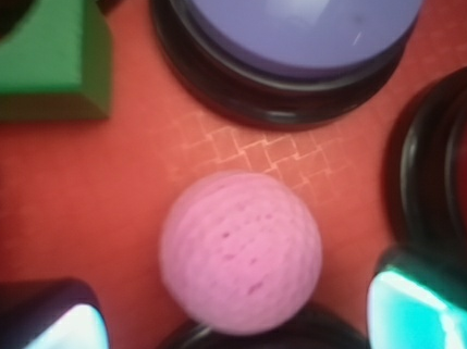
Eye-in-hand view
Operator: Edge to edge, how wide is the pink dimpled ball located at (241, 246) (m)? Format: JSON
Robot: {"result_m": 0.040}
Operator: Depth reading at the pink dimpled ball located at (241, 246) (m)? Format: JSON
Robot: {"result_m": 0.082}
